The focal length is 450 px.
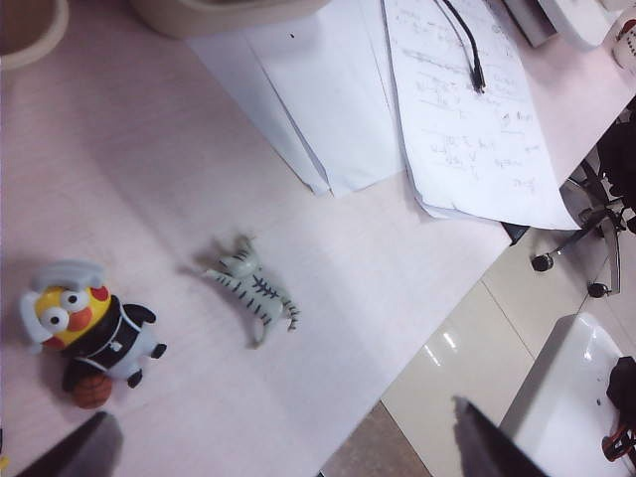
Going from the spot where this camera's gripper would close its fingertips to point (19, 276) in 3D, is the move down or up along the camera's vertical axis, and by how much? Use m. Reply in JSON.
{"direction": "up", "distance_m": 0.022}

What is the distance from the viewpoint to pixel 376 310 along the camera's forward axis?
30.2 centimetres

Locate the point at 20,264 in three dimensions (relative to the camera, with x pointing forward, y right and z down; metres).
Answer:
(0.202, -0.137, 0.011)

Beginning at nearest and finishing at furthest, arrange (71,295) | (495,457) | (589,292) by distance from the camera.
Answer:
(495,457)
(71,295)
(589,292)

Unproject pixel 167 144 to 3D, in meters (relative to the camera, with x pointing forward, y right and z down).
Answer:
(0.259, -0.091, -0.055)

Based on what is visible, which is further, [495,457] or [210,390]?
[210,390]

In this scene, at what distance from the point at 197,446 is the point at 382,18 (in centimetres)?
37.5

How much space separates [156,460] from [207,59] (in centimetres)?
23.4

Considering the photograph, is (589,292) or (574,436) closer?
(574,436)

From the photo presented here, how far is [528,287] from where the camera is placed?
159.8 centimetres

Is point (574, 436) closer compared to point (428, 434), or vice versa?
point (574, 436)

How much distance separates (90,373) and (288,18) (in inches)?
10.55

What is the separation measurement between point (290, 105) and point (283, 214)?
0.278ft

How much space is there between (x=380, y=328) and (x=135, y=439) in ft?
0.515

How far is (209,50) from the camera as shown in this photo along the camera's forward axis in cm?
29.6

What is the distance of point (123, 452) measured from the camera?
0.201m

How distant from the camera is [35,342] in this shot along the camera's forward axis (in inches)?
6.83

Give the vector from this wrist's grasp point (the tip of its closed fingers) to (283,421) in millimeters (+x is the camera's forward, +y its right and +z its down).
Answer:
(150, -14, 60)

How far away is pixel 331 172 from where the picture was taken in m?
0.320

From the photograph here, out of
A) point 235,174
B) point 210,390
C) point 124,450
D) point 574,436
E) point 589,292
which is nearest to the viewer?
point 124,450

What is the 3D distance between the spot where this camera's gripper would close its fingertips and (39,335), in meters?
0.127

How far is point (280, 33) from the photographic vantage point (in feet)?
1.103

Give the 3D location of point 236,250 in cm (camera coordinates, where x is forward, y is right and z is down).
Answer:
(26.1, -5.2, 0.6)

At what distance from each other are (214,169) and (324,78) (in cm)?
13.0

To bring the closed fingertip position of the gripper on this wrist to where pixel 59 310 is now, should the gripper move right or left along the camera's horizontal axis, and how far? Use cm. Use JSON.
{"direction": "left", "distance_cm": 9.5}

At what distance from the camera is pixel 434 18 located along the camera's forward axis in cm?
46.0

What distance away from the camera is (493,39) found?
0.514 meters
